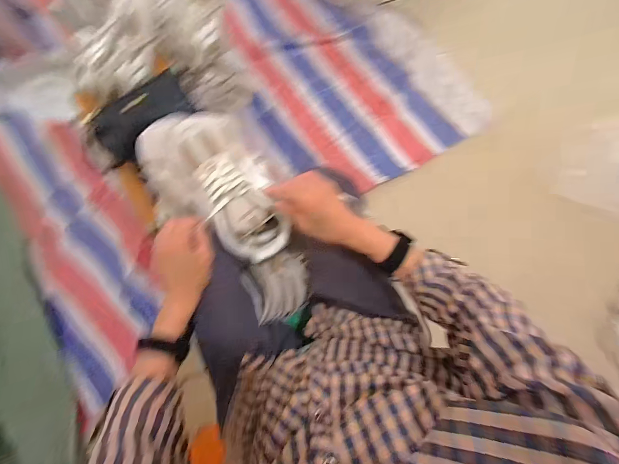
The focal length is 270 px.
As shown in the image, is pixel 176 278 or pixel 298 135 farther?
pixel 298 135

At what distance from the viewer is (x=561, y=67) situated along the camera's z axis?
2.410 ft

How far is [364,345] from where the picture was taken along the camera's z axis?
39.7 centimetres

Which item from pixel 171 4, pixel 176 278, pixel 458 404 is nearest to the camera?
pixel 458 404

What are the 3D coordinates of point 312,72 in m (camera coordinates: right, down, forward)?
(0.011, -0.580, 0.995)

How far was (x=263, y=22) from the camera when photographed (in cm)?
99.7

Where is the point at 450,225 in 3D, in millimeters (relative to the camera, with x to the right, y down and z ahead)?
(539, -23, 1047)

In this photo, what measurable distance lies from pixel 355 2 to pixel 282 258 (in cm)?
103.6

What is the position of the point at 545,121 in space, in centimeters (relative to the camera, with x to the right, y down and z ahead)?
(68.9, -32.3, 80.1)

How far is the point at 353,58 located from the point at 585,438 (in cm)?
112.8

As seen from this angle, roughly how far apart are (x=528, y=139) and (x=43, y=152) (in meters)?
1.620

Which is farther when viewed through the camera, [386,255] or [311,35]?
[311,35]

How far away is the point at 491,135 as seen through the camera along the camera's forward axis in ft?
2.978

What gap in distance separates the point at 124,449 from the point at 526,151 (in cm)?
113.8

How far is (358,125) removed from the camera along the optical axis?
947 mm

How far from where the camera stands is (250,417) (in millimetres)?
387

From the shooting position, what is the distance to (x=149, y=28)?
0.591m

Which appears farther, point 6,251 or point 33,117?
point 6,251

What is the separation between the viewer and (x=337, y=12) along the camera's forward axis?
0.998 metres

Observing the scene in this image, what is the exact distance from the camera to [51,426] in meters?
0.773

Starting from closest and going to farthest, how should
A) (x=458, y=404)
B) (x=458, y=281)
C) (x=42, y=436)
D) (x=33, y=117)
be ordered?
1. (x=458, y=404)
2. (x=458, y=281)
3. (x=42, y=436)
4. (x=33, y=117)

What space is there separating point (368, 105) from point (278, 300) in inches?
30.75

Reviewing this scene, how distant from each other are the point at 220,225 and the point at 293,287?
169mm
